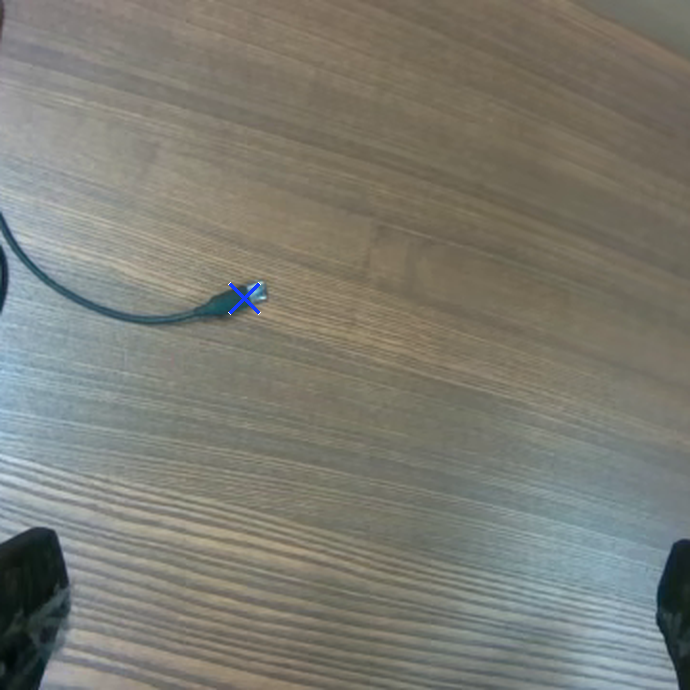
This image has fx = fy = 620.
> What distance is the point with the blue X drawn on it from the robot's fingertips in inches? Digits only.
13.3
